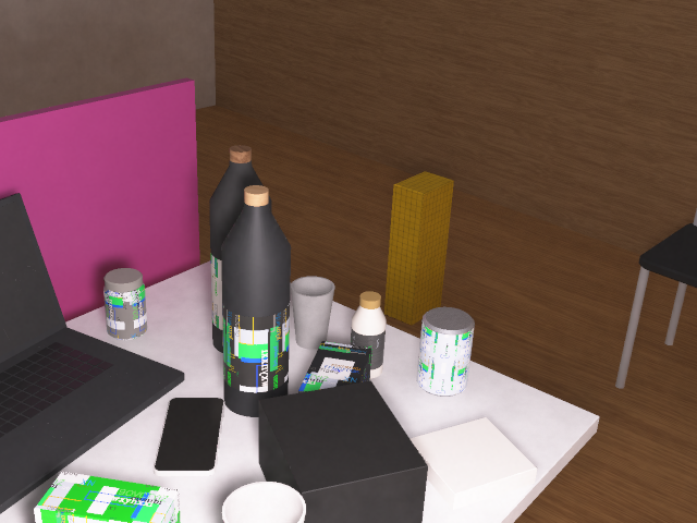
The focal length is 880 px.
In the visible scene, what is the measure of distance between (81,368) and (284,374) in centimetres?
29.6

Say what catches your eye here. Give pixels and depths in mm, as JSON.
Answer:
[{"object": "jar", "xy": [125, 304], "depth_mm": 1324}, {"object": "box", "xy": [473, 462], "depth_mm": 1088}, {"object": "can", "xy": [444, 351], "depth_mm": 1219}, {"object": "bottle", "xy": [370, 329], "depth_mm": 1253}]

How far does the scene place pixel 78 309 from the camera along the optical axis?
1518 millimetres

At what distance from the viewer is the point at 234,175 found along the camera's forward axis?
1.229 meters

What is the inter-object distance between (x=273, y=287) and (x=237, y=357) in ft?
0.375

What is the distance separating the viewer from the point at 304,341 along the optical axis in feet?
4.431

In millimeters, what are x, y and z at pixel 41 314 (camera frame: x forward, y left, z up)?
(1326, 452, -78)

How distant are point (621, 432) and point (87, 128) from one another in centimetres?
184.5

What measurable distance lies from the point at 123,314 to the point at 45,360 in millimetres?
126

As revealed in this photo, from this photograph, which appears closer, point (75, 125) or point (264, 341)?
point (264, 341)

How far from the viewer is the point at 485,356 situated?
9.646 ft

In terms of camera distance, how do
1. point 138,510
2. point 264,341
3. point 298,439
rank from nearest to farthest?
point 138,510 < point 298,439 < point 264,341

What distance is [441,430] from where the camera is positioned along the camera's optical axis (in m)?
1.144

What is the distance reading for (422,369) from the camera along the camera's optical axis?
125.6 cm

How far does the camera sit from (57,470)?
3.532 ft

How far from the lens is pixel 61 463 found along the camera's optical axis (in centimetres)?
108.1

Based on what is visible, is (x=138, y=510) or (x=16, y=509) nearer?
(x=138, y=510)

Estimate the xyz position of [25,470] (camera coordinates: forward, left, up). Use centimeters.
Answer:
(106.5, 38.2, -24.7)
